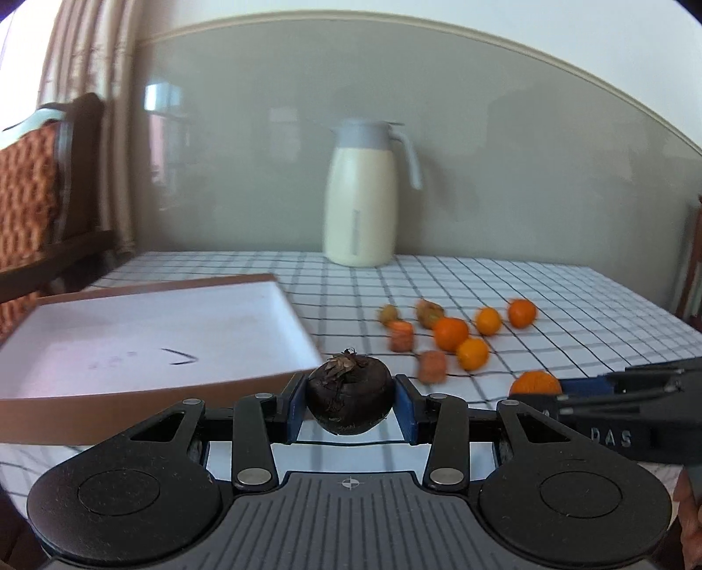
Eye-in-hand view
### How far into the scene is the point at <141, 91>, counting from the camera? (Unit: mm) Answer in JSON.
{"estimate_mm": 546}

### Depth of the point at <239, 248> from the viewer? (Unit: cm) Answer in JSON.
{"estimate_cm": 71.1}

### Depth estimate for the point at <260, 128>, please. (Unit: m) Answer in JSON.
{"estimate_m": 0.618}

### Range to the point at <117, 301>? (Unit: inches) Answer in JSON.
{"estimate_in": 12.9}

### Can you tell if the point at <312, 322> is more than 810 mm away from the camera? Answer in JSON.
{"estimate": false}

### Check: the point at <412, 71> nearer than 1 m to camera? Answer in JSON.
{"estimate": true}

